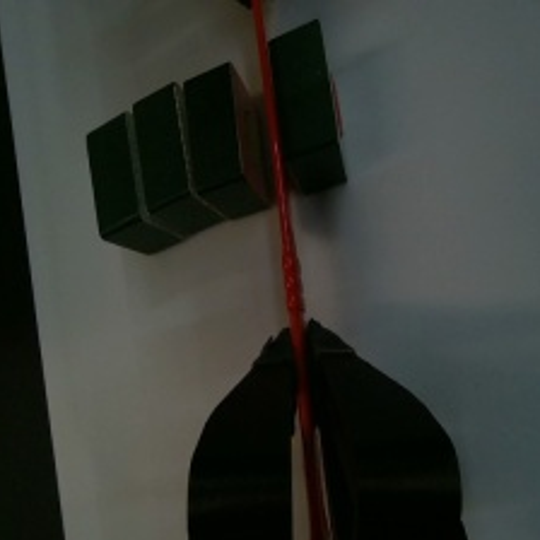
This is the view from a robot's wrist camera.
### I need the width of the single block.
roughly 0.021 m

